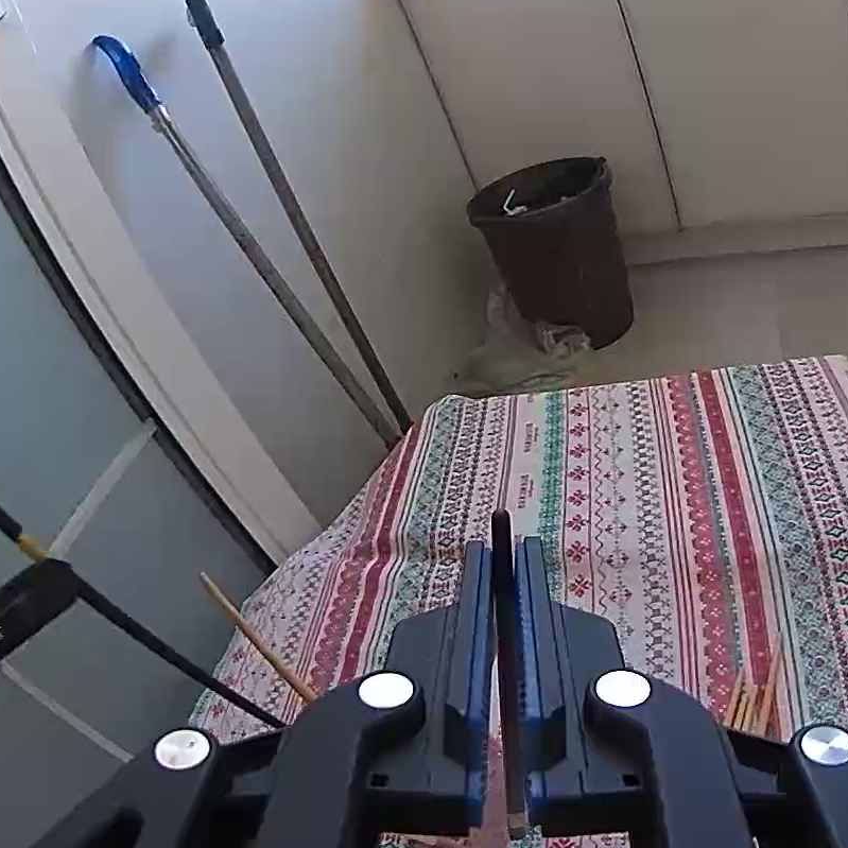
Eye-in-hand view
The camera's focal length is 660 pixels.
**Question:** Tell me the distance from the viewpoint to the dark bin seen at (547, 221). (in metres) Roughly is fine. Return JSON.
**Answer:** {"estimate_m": 1.00}

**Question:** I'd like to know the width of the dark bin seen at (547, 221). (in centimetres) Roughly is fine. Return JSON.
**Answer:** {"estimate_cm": 21}

